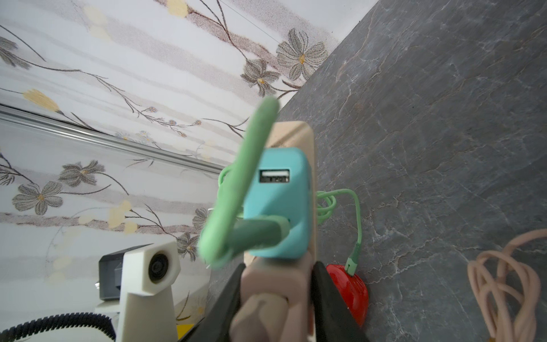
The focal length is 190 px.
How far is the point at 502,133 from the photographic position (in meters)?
0.140

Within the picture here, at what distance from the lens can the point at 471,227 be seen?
0.465 ft

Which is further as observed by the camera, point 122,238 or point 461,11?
point 122,238

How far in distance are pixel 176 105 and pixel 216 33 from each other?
0.840 feet

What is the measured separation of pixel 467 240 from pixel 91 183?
2.933ft

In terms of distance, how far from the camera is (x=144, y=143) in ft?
2.345

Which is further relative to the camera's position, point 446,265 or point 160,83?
point 160,83

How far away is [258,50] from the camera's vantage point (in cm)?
40.4

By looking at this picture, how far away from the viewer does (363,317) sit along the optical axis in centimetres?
18.4

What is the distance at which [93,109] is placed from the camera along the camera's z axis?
1.881 feet

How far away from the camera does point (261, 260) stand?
0.257 feet

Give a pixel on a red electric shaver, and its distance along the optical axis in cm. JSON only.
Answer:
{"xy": [349, 287], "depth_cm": 18.7}

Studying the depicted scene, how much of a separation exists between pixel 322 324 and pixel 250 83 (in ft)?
1.580

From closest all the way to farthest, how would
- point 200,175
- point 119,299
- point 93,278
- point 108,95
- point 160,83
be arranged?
point 119,299, point 160,83, point 108,95, point 93,278, point 200,175

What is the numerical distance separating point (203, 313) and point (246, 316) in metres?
0.790

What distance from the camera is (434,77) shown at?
0.190 m

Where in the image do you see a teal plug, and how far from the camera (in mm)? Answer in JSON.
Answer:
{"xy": [278, 201], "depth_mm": 77}

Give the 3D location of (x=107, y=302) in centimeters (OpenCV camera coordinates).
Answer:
(-12.0, 9.0, 13.5)

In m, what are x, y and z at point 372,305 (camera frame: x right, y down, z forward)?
(0.093, 0.128, 0.188)
